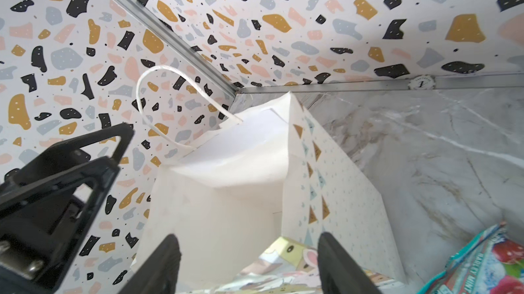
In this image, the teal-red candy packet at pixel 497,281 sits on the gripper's right.
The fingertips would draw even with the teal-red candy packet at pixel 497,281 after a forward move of 60 mm.
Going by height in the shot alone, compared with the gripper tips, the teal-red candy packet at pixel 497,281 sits lower.
